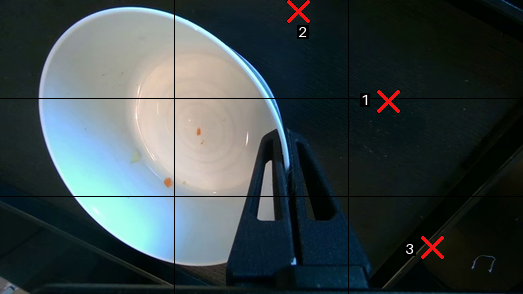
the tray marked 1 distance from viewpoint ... 14.4cm
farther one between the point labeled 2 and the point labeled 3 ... the point labeled 3
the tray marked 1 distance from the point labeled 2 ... 6.9cm
